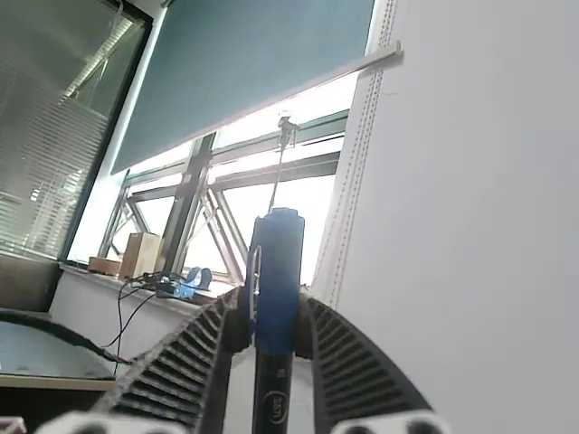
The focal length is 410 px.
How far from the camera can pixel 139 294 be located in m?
1.137

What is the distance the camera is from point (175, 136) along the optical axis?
1.402 metres

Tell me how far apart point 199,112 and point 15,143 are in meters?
1.130

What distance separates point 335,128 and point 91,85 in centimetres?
166.0

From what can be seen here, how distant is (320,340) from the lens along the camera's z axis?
10.1 centimetres

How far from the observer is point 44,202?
1.933m

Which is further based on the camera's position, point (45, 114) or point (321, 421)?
point (45, 114)

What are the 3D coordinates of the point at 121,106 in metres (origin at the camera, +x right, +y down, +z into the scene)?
(-0.913, -0.577, 2.121)

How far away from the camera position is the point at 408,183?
61.1 centimetres

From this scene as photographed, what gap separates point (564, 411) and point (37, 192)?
214.8 cm

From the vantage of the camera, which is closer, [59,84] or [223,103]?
[223,103]

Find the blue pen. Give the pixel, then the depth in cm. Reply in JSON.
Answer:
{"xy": [273, 307], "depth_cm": 12.1}

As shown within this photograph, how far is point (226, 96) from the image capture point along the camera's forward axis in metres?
1.188

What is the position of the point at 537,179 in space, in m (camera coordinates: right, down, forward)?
(0.281, -0.045, 0.480)

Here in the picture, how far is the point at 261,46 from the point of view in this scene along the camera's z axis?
1126 mm

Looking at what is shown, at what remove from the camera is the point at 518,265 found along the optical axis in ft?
1.510

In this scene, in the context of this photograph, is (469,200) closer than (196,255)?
Yes

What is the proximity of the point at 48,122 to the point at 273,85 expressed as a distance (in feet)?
4.866
